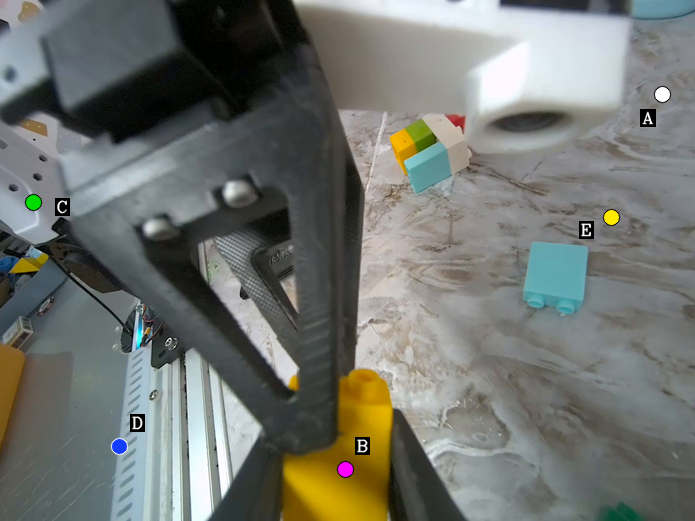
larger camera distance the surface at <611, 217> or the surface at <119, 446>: The surface at <119, 446>
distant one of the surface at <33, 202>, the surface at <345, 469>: The surface at <33, 202>
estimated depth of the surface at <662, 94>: 252 mm
